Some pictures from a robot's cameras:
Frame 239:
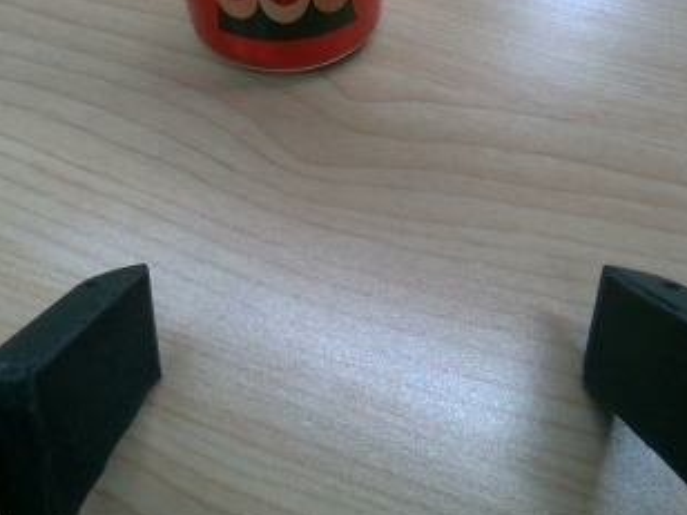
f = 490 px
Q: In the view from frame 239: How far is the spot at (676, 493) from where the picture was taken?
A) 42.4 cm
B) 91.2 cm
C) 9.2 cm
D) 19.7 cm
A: C) 9.2 cm
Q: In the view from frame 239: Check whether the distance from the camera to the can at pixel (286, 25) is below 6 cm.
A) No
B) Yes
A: A) No
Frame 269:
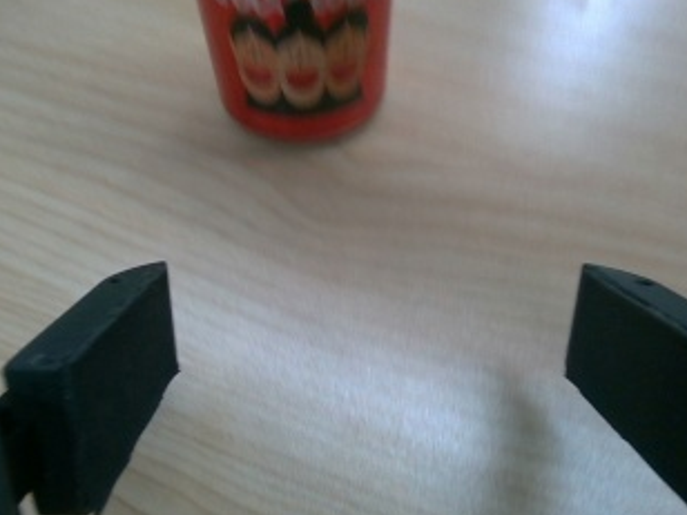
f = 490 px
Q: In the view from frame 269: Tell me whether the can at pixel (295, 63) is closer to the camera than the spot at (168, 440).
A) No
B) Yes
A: A) No
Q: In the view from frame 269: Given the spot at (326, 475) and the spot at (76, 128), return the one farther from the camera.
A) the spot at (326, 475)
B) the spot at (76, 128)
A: B) the spot at (76, 128)
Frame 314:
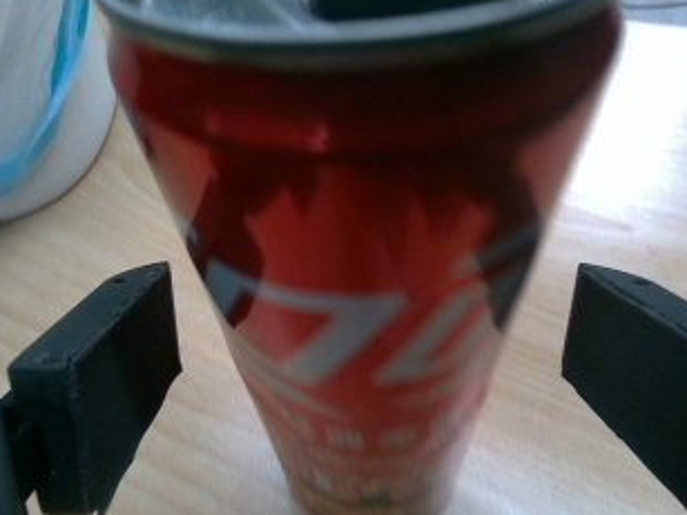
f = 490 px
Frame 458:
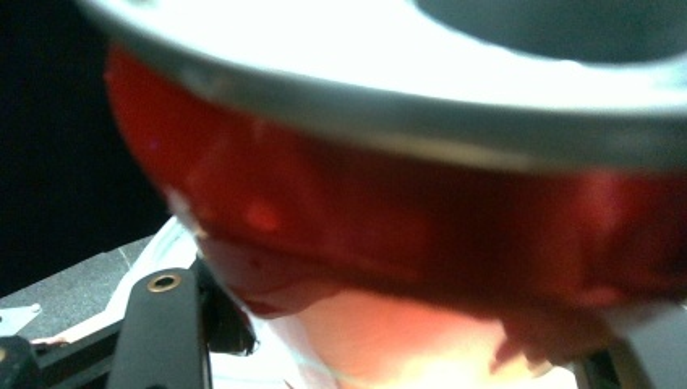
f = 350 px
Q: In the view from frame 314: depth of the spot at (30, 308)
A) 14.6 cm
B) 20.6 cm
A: B) 20.6 cm
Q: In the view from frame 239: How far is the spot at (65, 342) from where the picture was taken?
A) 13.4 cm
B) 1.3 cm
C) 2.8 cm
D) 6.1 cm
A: D) 6.1 cm
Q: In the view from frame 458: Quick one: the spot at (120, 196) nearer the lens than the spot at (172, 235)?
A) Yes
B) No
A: B) No
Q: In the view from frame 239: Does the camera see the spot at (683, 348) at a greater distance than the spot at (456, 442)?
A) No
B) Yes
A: A) No
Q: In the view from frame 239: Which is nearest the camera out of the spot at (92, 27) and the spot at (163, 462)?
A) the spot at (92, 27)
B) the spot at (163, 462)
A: B) the spot at (163, 462)
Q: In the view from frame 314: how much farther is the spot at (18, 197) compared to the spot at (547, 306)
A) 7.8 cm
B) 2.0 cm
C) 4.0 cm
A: C) 4.0 cm
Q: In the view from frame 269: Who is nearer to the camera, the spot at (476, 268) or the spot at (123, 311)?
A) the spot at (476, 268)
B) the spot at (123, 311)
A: B) the spot at (123, 311)
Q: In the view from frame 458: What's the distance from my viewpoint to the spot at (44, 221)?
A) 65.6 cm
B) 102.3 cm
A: B) 102.3 cm
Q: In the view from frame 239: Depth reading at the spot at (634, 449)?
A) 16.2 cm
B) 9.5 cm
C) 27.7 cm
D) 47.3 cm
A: B) 9.5 cm
